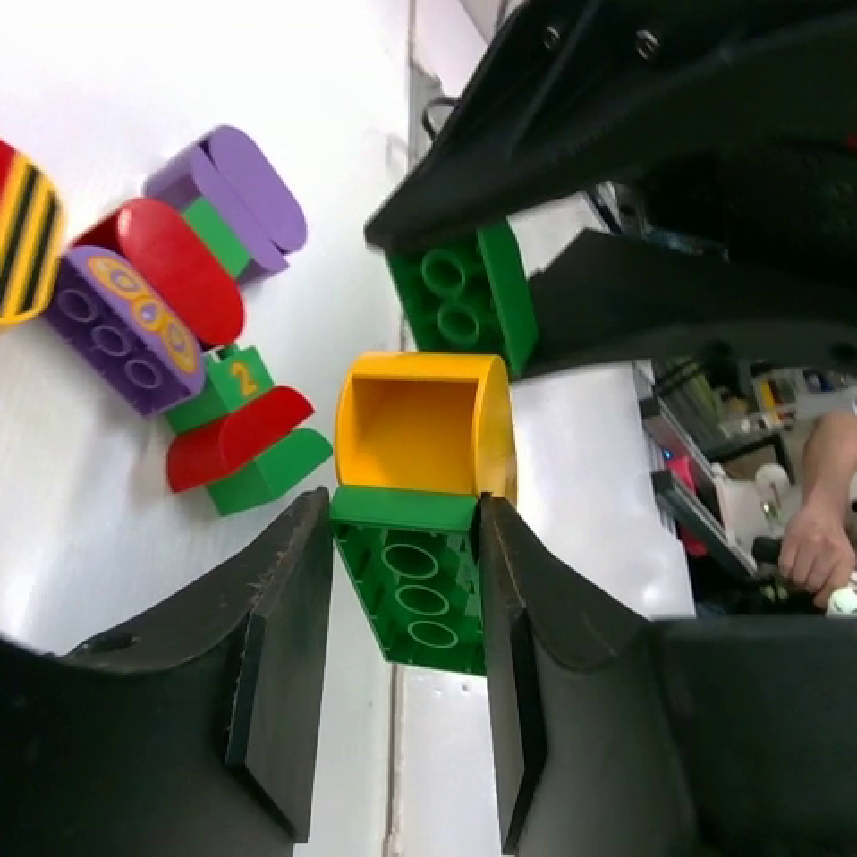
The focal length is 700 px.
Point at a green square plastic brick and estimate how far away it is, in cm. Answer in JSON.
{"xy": [407, 551], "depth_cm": 15.3}
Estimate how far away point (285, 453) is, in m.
0.285
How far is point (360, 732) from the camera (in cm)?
32.0
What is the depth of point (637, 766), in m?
0.047
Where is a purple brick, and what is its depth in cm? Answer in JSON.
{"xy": [113, 319], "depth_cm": 24.3}
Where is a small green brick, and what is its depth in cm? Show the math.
Location: (204, 220)
Edges: (192, 205), (243, 267)
Size in the image = √((243 - 192)² + (267 - 205)²) = 80 px
Physical size ≈ 3.1 cm
Depth = focal length × physical size / size in the image = 700 × 3.1 / 80 = 27.1 cm
